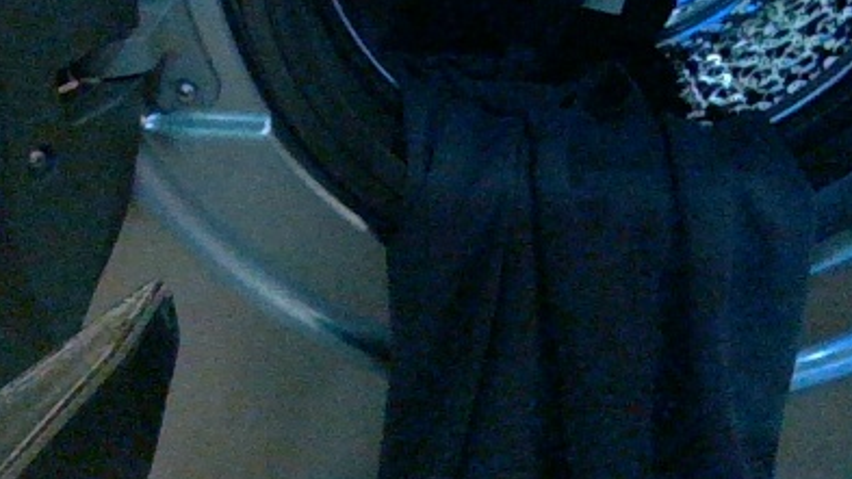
**Question:** The clothes at (x=588, y=360) on the left side of the tool?
**Answer:** No.

**Question:** What forward distance along the gripper's axis separates the fingertips from the clothes at (x=588, y=360)? Use centimetres.
**Answer:** 21.7

**Question:** How far up or down in the gripper frame must the TCP shift to be aligned with the clothes at (x=588, y=360)? Use centimetres.
**Answer:** 21.3 down

